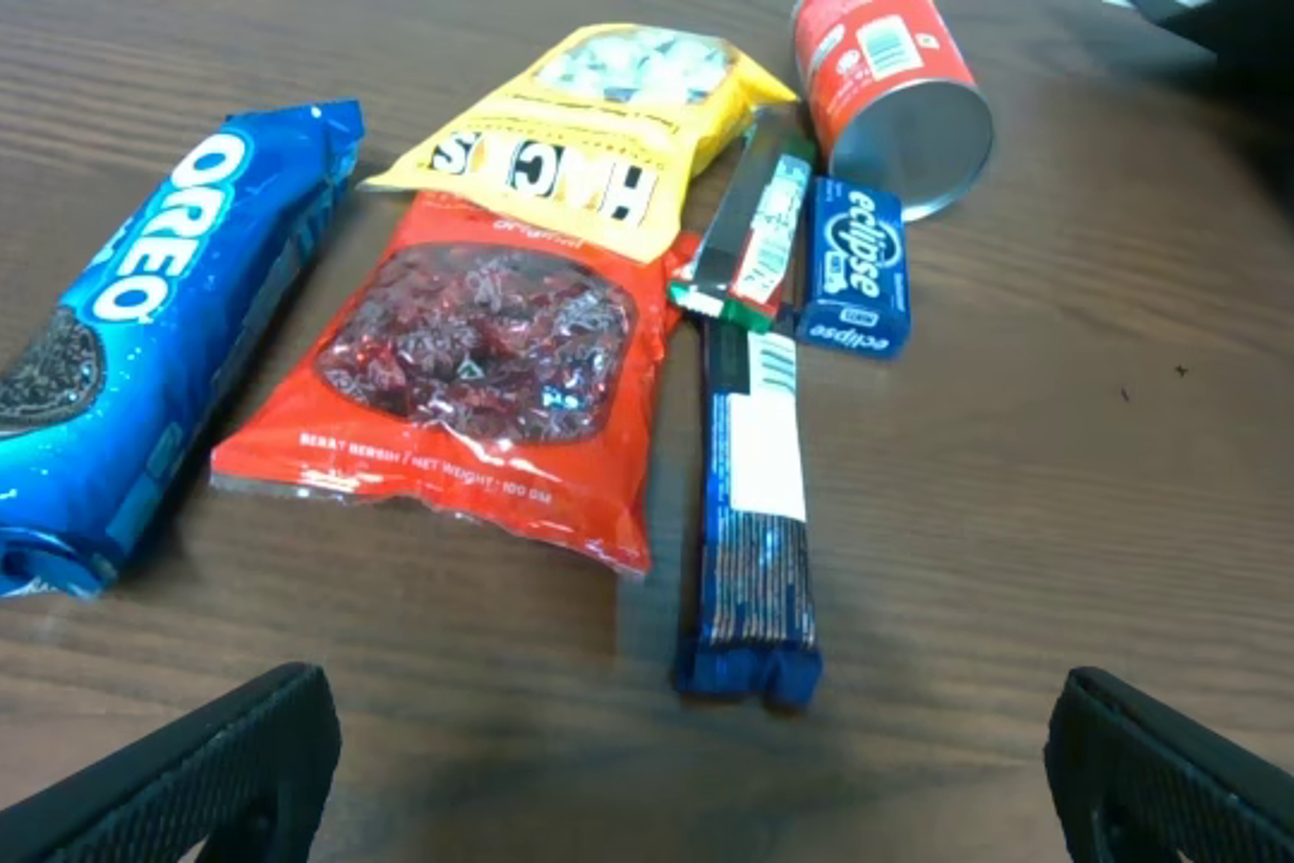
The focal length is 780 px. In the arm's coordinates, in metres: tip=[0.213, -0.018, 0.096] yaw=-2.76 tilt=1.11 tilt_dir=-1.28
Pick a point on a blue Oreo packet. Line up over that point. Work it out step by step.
Blue Oreo packet: pixel (44, 475)
Going straight down, the gripper lands at: (586, 853)
Error right in the picture ~ -0.128 m
Error up in the picture ~ 0.062 m
Picture right, in the arm's axes = (cos(yaw), sin(yaw)) = (cos(-2.76), sin(-2.76)) = (-0.928, -0.372)
Picture up, in the arm's axes = (-sin(yaw), cos(yaw)) = (0.372, -0.928)
Move = error right * picture right + error up * picture up = -0.128 * (-0.928, -0.372) + 0.062 * (0.372, -0.928) = (0.142, -0.010) m
Target = tip + move = (0.213, -0.018) + (0.142, -0.010) = (0.355, -0.028) m
Distance to move = sqrt(0.142**2 + (-0.010)**2) = 0.142 m
Already lined up (within 0.02 m)? 0.142 >= 0.02, so no
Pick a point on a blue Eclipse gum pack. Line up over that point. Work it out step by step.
Blue Eclipse gum pack: pixel (854, 320)
Going straight down, the gripper lands at: (586, 853)
Error right in the picture ~ 0.078 m
Error up in the picture ~ 0.171 m
Picture right, in the arm's axes = (cos(yaw), sin(yaw)) = (cos(-2.76), sin(-2.76)) = (-0.928, -0.372)
Picture up, in the arm's axes = (-sin(yaw), cos(yaw)) = (0.372, -0.928)
Move = error right * picture right + error up * picture up = 0.078 * (-0.928, -0.372) + 0.171 * (0.372, -0.928) = (-0.009, -0.188) m
Target = tip + move = (0.213, -0.018) + (-0.009, -0.188) = (0.204, -0.206) m
Distance to move = sqrt((-0.009)**2 + (-0.188)**2) = 0.188 m
Already lined up (within 0.02 m)? 0.188 >= 0.02, so no
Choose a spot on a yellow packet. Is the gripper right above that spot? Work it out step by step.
Yellow packet: pixel (576, 152)
Going straight down, the gripper lands at: (586, 853)
Error right in the picture ~ -0.027 m
Error up in the picture ~ 0.218 m
Picture right, in the arm's axes = (cos(yaw), sin(yaw)) = (cos(-2.76), sin(-2.76)) = (-0.928, -0.372)
Picture up, in the arm's axes = (-sin(yaw), cos(yaw)) = (0.372, -0.928)
Move = error right * picture right + error up * picture up = -0.027 * (-0.928, -0.372) + 0.218 * (0.372, -0.928) = (0.106, -0.192) m
Target = tip + move = (0.213, -0.018) + (0.106, -0.192) = (0.319, -0.210) m
Distance to move = sqrt(0.106**2 + (-0.192)**2) = 0.219 m
Lined up (within 0.02 m)? 0.219 >= 0.02, so no
